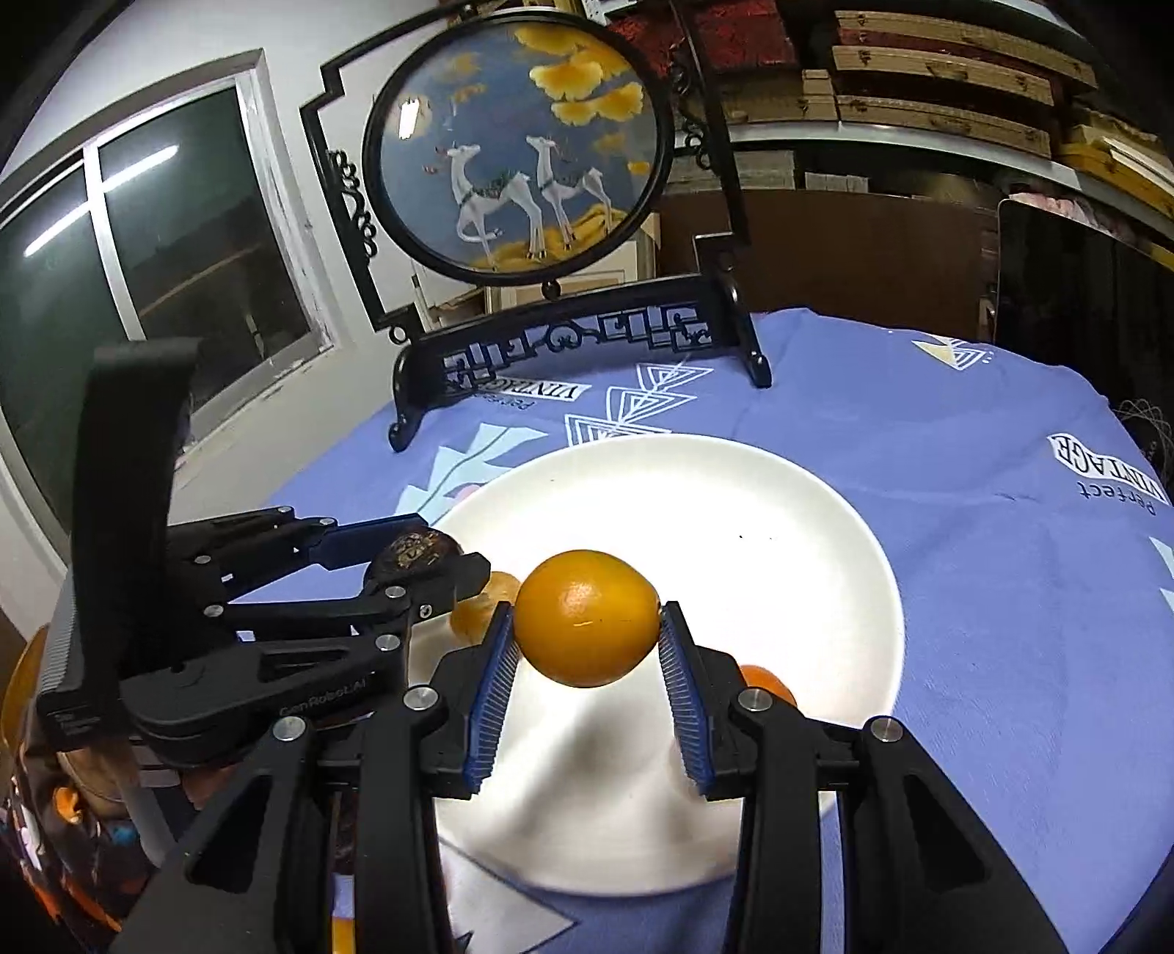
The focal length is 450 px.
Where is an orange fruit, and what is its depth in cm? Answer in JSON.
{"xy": [585, 610], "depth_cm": 10.3}
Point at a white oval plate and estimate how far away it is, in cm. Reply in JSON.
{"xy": [780, 577], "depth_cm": 21.5}
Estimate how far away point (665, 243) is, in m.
1.03
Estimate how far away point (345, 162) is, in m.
0.32
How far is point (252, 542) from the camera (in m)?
0.14
